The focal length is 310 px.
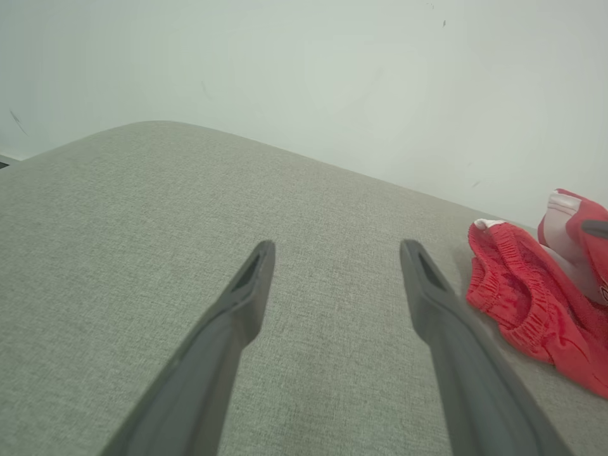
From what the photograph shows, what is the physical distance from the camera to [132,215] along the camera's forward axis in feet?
0.91

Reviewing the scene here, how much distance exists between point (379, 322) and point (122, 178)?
0.941 feet

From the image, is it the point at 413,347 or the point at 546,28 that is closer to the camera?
the point at 413,347

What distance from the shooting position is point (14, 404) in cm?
15.4

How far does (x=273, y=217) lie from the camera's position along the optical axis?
0.31m

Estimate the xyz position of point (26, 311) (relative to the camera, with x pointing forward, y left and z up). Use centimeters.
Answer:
(19.3, 17.0, -5.1)

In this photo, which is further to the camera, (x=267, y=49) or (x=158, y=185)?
(x=267, y=49)

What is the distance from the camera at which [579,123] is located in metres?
0.53

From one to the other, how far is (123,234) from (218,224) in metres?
0.07

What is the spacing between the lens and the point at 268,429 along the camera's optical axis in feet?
0.54

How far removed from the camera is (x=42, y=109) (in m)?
0.73

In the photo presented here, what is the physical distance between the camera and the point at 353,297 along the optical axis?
0.790ft

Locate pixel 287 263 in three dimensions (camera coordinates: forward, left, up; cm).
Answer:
(25.9, 1.3, -3.0)

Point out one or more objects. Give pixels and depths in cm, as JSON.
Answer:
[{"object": "garment", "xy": [568, 310], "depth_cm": 22.0}]

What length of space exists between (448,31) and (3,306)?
672mm

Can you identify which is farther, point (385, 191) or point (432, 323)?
point (385, 191)

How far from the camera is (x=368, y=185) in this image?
0.43 metres

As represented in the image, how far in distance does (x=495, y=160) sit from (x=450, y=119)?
0.13 m
